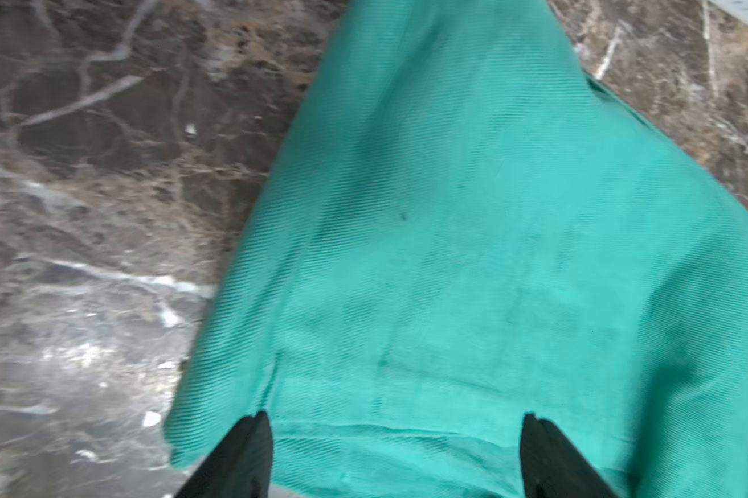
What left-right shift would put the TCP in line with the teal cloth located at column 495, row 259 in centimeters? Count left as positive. -4
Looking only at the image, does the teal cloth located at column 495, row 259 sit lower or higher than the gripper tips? Higher.
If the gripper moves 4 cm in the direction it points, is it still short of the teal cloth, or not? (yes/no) Yes.
